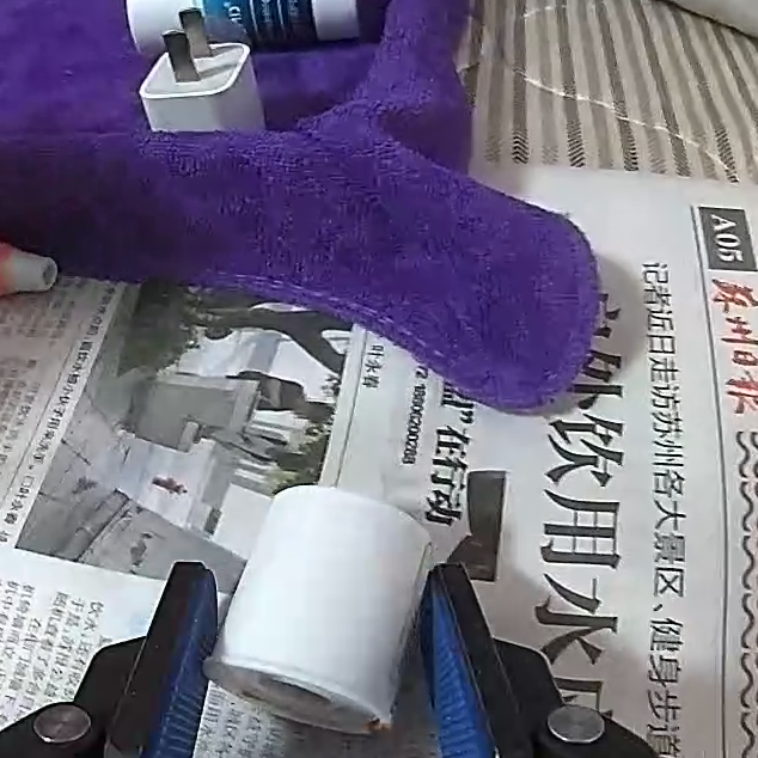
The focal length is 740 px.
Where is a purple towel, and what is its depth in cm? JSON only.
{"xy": [353, 212], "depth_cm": 14.4}
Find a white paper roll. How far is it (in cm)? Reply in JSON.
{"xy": [326, 595], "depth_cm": 10.2}
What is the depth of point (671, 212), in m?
0.164
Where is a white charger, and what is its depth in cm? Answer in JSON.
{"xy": [200, 89], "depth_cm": 17.2}
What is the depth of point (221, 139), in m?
0.148
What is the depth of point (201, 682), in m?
0.101
